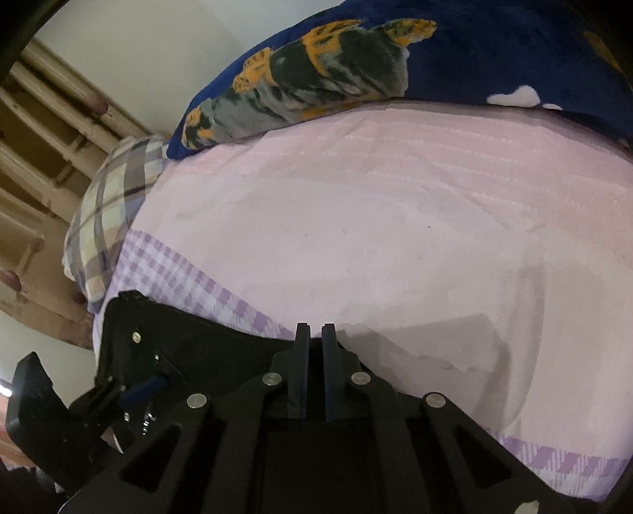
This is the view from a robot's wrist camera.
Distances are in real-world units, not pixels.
Prompt: Could you work out the distance between the spot at x=268, y=414 and the spot at x=112, y=186?
Response: 71.6 cm

Prompt: What is the distance between the camera and the spot at x=184, y=150?
Response: 38.5 cm

Prompt: Quick one: depth of the spot at x=234, y=156?
Response: 29.3 cm

Prompt: Which of the spot at x=112, y=186 or the spot at x=330, y=309 is the shorter distance from the camera?
Response: The spot at x=330, y=309

Prompt: How much more depth does the spot at x=395, y=320 have than the spot at x=268, y=414?
Response: 5.7 cm

Prompt: How far is the spot at x=468, y=157 from me, looking through this camera?
Response: 13.6 cm

Prompt: Tell me how far it is between the spot at x=234, y=156 and the spot at x=395, y=320.
Response: 28.9 cm

Prompt: Tell me how far it is between the spot at x=468, y=157 and the spot at x=184, y=150.
Response: 46.4 cm

